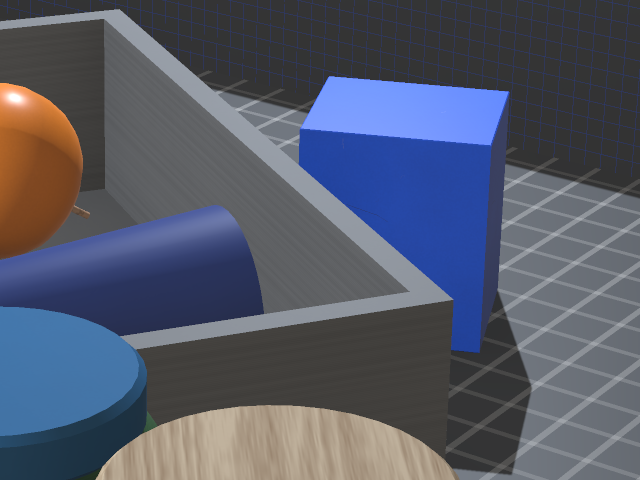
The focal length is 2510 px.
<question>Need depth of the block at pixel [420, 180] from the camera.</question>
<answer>roughly 86.9cm</answer>
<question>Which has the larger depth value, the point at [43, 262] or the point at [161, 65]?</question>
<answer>the point at [161, 65]</answer>
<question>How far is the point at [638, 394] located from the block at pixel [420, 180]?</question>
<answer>roughly 10.5cm</answer>
